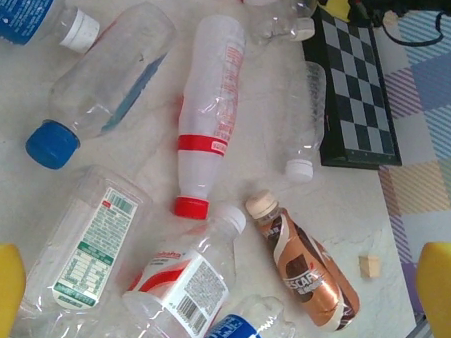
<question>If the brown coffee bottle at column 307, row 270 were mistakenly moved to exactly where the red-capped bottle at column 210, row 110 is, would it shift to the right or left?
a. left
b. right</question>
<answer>a. left</answer>
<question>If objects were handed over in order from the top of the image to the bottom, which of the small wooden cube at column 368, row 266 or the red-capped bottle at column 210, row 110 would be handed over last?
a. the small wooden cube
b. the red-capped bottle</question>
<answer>a. the small wooden cube</answer>
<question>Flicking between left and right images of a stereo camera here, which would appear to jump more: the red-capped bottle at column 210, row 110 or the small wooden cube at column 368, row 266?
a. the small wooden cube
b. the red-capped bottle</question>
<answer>b. the red-capped bottle</answer>
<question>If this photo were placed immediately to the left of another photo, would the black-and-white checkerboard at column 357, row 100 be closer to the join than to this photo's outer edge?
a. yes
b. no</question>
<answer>a. yes</answer>
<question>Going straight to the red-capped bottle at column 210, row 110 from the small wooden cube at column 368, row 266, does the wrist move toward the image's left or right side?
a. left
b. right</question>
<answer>a. left</answer>
